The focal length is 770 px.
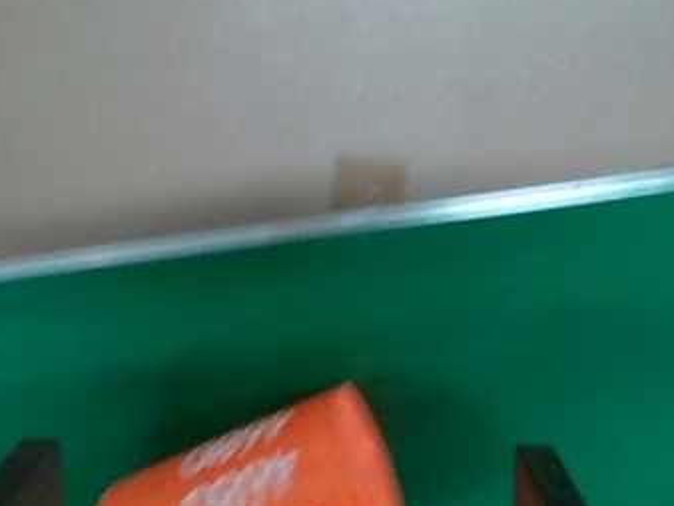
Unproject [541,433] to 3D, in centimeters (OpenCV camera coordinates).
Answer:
(6.6, 5.7, 25.2)

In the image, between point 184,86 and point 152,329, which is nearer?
point 152,329

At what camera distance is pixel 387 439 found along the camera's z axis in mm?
253

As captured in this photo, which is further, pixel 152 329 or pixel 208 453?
pixel 152 329

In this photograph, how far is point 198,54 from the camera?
296 mm

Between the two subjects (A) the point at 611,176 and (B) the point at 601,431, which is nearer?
(B) the point at 601,431

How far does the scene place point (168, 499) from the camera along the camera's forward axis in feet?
0.710

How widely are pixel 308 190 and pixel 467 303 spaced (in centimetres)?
9.2

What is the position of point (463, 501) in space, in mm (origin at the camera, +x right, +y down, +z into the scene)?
(41, 80, 257)

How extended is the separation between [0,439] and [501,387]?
6.39 inches

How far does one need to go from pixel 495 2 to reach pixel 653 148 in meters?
0.085

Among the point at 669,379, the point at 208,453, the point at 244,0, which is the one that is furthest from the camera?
the point at 244,0

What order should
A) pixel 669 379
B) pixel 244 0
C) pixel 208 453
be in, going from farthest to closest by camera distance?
pixel 244 0 → pixel 669 379 → pixel 208 453

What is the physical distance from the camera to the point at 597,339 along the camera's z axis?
0.802 feet

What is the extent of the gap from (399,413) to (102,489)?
0.330 ft

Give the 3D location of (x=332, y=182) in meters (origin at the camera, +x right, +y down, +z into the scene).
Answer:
(-0.002, -0.029, 0.306)

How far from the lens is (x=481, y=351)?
0.246 m

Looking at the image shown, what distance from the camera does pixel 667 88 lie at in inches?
11.58

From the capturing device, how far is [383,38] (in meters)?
0.293

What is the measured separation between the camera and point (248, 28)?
0.963 ft

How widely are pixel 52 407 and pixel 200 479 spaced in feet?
0.215

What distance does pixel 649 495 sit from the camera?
25.5 centimetres

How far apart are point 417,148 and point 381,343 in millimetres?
91
